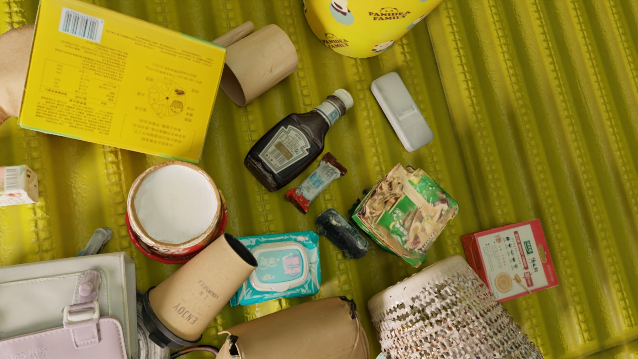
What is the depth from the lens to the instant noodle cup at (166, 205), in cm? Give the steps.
Opposite edges: (176, 160), (176, 264)
True size across the view ≈ 13.5 cm
Size in pixels = 264 - 160 = 104 px
Focal length ≈ 460 px
Distance = focal length · true size / size in pixels = 460 · 13.5 / 104 = 59.7 cm
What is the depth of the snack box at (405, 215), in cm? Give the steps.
Opposite edges: (373, 186), (435, 241)
True size across the view ≈ 12.2 cm
Size in pixels = √((435 - 373)² + (241 - 186)²) = 83 px
Distance = focal length · true size / size in pixels = 460 · 12.2 / 83 = 67.6 cm
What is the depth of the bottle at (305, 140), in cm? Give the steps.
Opposite edges: (255, 177), (349, 93)
True size across the view ≈ 19.3 cm
Size in pixels = √((349 - 255)² + (177 - 93)²) = 126 px
Distance = focal length · true size / size in pixels = 460 · 19.3 / 126 = 70.5 cm
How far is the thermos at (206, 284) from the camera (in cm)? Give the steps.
Opposite edges: (149, 336), (255, 257)
True size across the view ≈ 16.7 cm
Size in pixels = √((255 - 149)² + (336 - 257)²) = 132 px
Distance = focal length · true size / size in pixels = 460 · 16.7 / 132 = 58.2 cm
